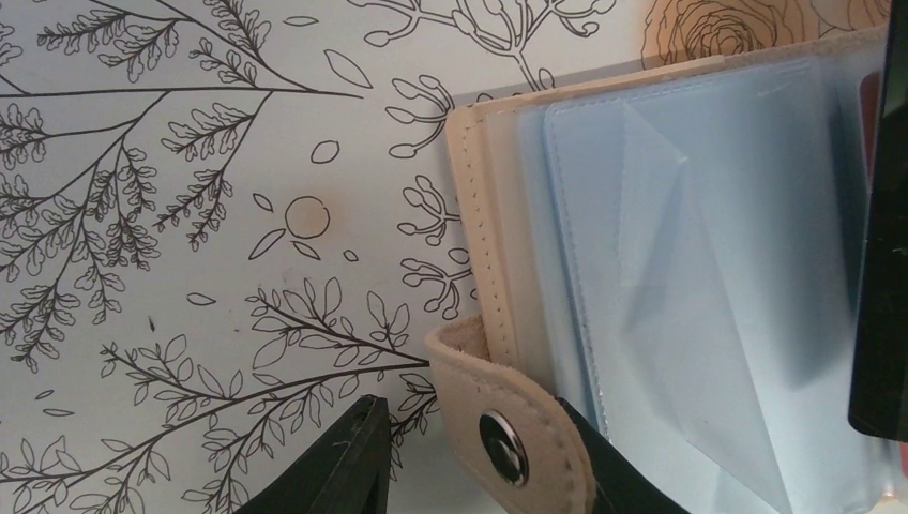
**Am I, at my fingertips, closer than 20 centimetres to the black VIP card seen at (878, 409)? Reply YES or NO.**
YES.

